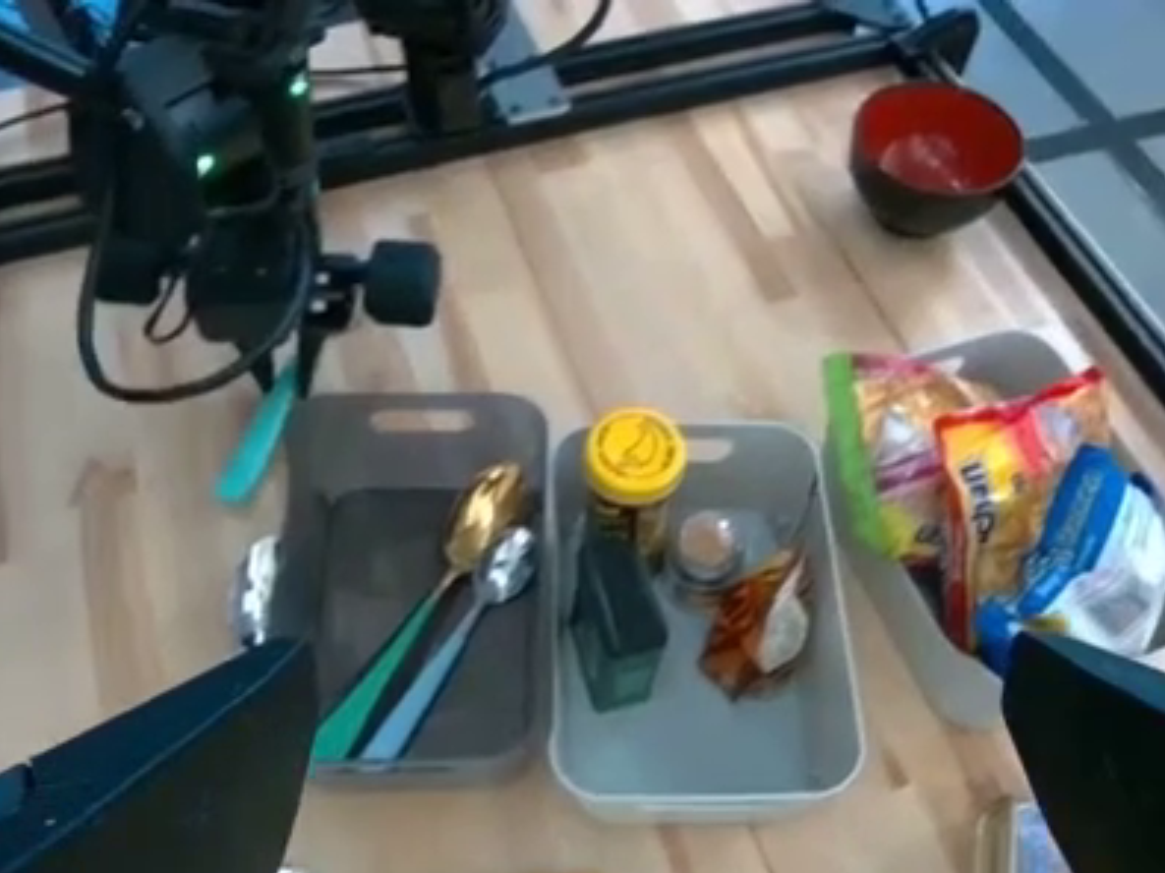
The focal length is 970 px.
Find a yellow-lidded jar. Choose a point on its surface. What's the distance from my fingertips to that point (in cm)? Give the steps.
Where the fingertips would meet: pixel (686, 685), depth ≈ 10.9 cm
Yellow-lidded jar: pixel (635, 440), depth ≈ 45.9 cm
Ahead = object depth − fingertip depth = 45.9 − 10.9 = 35.0 cm
Right of the fingertips ≈ 1.0 cm
Down from the fingertips ≈ -5.7 cm
Straight-line distance = √(ahead² + right² + down²) = √(35.0² + 1.0² + (-5.7)²) = 35.5 cm
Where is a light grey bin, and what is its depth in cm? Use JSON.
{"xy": [1007, 358], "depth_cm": 53.9}
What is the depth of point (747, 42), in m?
0.766
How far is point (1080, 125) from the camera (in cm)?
200.9
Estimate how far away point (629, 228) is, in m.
0.679
